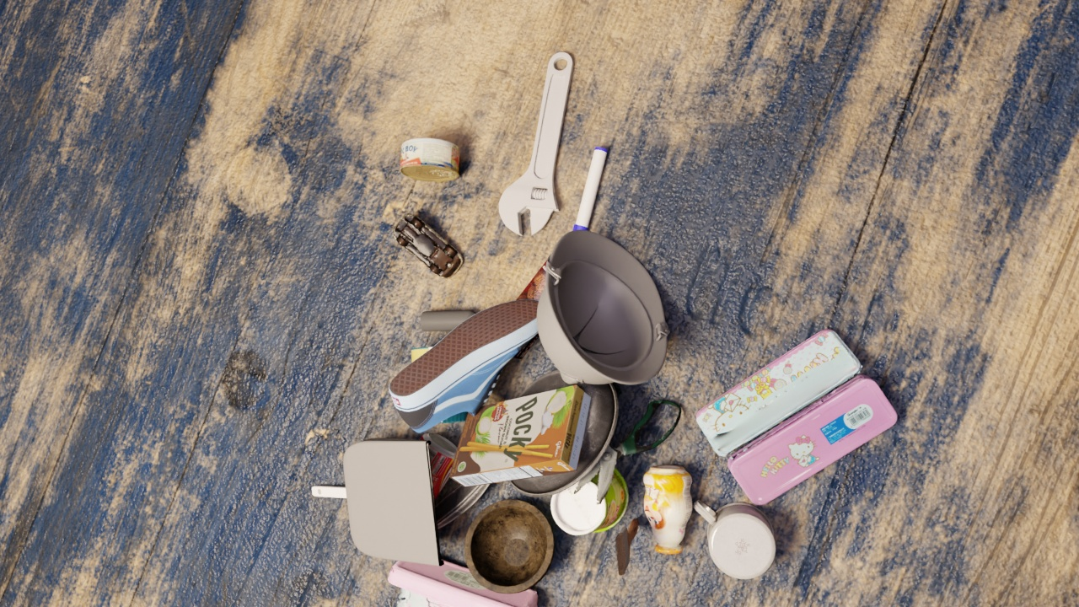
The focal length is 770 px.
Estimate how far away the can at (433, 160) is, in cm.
112.4
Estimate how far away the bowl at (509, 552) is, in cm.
104.5
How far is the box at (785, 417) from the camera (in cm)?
98.4
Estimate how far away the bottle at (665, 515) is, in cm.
100.2
